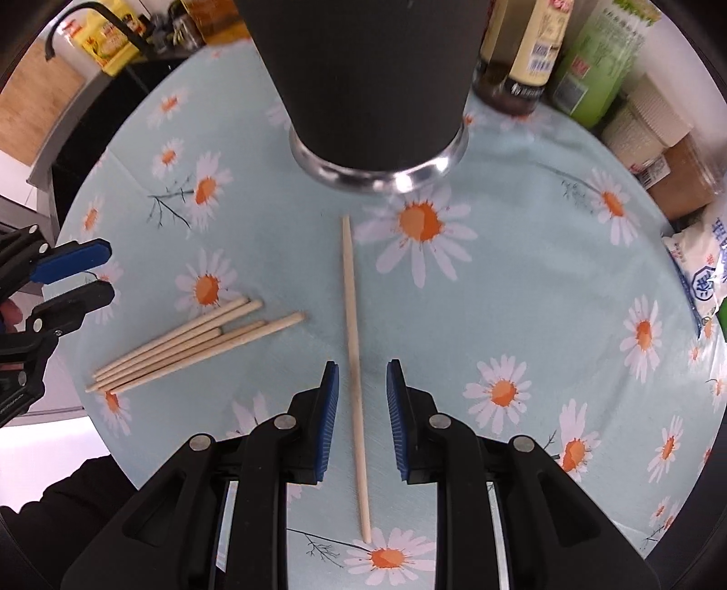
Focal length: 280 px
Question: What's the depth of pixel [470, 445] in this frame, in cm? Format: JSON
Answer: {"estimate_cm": 6.6}

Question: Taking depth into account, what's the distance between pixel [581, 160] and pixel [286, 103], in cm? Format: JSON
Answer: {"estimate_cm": 20.6}

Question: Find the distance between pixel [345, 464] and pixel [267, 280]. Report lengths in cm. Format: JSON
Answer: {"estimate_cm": 11.1}

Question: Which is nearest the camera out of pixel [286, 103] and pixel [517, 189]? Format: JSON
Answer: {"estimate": "pixel [286, 103]"}

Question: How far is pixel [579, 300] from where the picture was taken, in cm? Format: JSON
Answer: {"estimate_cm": 13.0}

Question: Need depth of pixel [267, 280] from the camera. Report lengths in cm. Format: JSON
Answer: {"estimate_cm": 15.1}

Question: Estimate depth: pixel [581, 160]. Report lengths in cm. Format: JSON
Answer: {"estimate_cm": 13.9}

